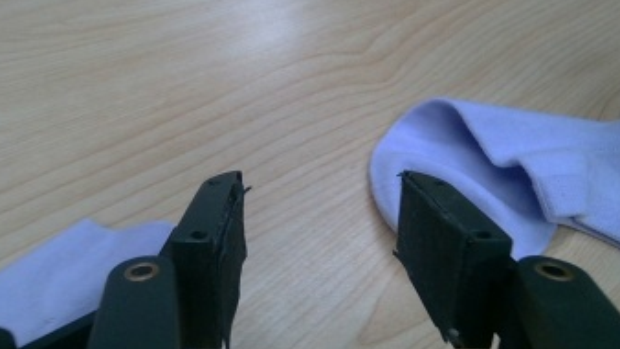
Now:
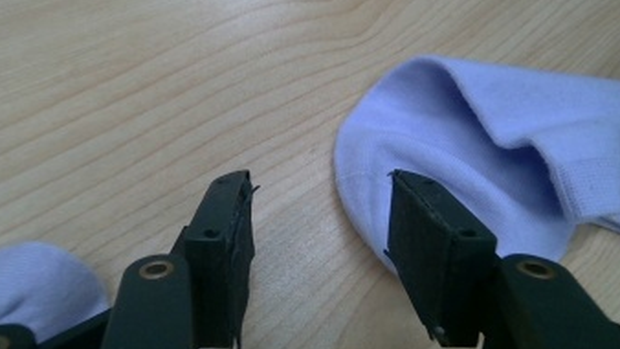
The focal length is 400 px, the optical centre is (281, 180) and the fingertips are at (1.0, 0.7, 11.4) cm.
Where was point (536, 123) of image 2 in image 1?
[523, 149]
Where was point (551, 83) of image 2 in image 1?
[535, 120]
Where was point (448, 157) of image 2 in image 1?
[457, 173]
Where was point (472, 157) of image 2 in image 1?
[475, 173]
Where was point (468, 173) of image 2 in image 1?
[472, 185]
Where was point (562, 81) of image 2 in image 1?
[544, 119]
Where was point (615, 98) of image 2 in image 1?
[585, 132]
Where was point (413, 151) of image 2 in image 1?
[430, 168]
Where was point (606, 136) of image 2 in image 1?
[576, 159]
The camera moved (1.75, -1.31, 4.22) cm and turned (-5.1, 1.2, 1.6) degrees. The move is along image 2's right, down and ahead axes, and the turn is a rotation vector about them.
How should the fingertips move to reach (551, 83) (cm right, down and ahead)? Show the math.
Same point in image 1: (535, 120)
Lens distortion: small
Corrected for the turn = (535, 120) rotated by (5.1, -1.2, -1.6) degrees = (526, 77)
Disparity in x = 526 - 551 = -25 px
Pixels from centre = 526 - 281 = 245 px
Depth = (focal length × move right - pixels from centre × move ahead) / disparity = (400 × 1.75 - 245 × 4.22) / (-25) = (700 - 1033.9) / (-25) = -333.9 / (-25) = 13.4 cm
Right of the camera = (x - centre x) × depth / focal length = (551 - 281) × 13.4 / 400 = 9.0 cm
Down from the camera = (y - centre y) × depth / focal length = (83 - 180) × 13.4 / 400 = -3.2 cm
Offset = (right, down, depth) - fingertips = (9.0, -3.2, 13.4) - (1.0, 0.7, 11.4) = (8.0, -3.9, 2.0) cm
Would closing now pinch that exact spot? no
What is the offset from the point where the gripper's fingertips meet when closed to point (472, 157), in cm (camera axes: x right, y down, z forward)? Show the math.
Same point in image 1: (475, 173)
Lens distortion: small
Corrected for the turn = (475, 173) rotated by (5.1, -1.2, -1.6) degrees = (465, 132)
Disparity in y = 132 - 157 = -25 px
Pixels from centre = 132 - 180 = -48 px
Depth = (focal length × move down - pixels from centre × move ahead) / disparity = (400 × (-1.31) - (-48) × 4.22) / (-25) = (-524 - (-202.56)) / (-25) = -321.44 / (-25) = 12.9 cm
Right of the camera = (x - centre x) × depth / focal length = (472 - 281) × 12.9 / 400 = 6.2 cm
Down from the camera = (y - centre y) × depth / focal length = (157 - 180) × 12.9 / 400 = -0.7 cm
Offset = (right, down, depth) - fingertips = (6.2, -0.7, 12.9) - (1.0, 0.7, 11.4) = (5.2, -1.4, 1.5) cm
Would closing now pinch that exact spot? no
